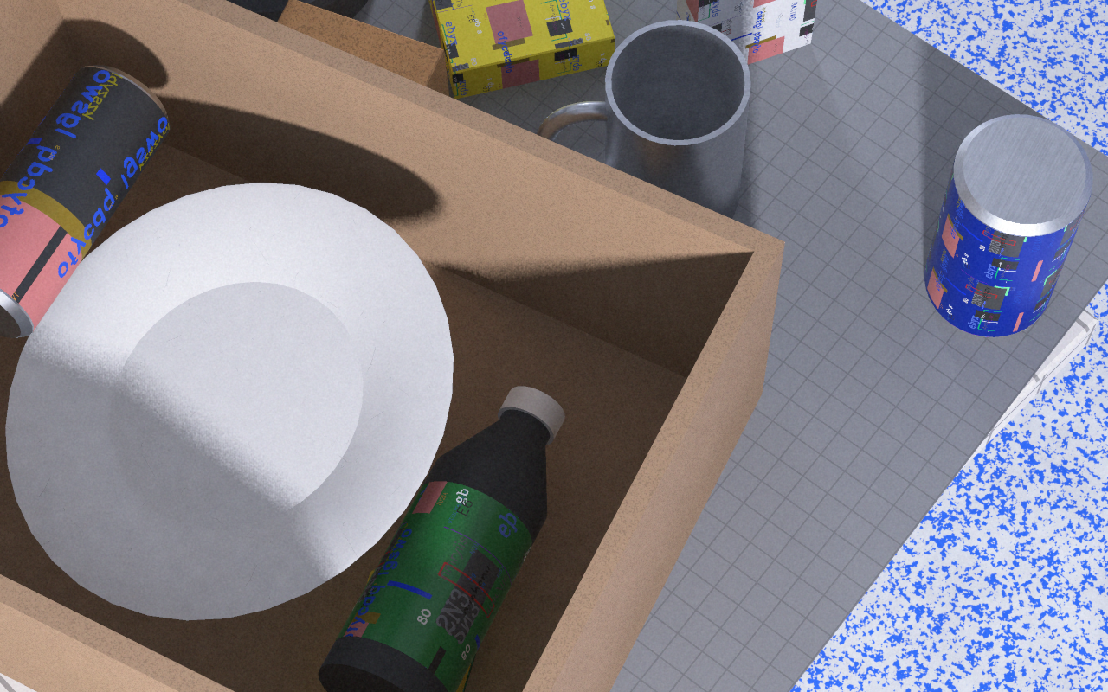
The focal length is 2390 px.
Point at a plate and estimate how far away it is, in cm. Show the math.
Location: (229, 401)
Edges: (97, 595), (365, 209)
Apparent span = sqrt((365 - 97)**2 + (595 - 209)**2) = 470 px
Real span ~ 21.8 cm
Distance from the camera = focal length * real span / apparent span = 2390 * 21.8 / 470 = 110.9 cm
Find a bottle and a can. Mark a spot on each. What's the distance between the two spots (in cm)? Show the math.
Bottle: pixel (451, 559), depth ~ 108.3 cm
Can: pixel (1007, 224), depth ~ 112.2 cm
Offset in the image plane ~ 30.2 cm
Depth offset = 112.2 - 108.3 = 3.9 cm
Distance = sqrt(offset in the image plane**2 + depth offset**2) = sqrt(30.2**2 + 3.9**2) = 30.5 cm
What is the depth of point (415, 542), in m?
1.090
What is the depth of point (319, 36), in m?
1.249
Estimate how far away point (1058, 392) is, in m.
2.214
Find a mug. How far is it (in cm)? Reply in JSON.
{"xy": [673, 103], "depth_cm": 125.0}
